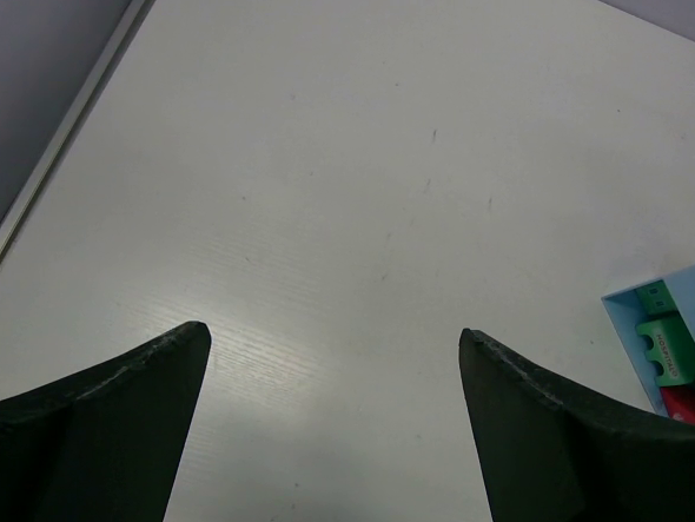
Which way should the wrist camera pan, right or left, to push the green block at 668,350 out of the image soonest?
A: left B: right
A
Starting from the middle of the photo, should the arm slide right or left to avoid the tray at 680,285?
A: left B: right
A
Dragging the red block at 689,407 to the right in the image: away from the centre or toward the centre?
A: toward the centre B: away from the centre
B
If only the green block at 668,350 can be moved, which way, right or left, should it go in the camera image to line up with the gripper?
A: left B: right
A
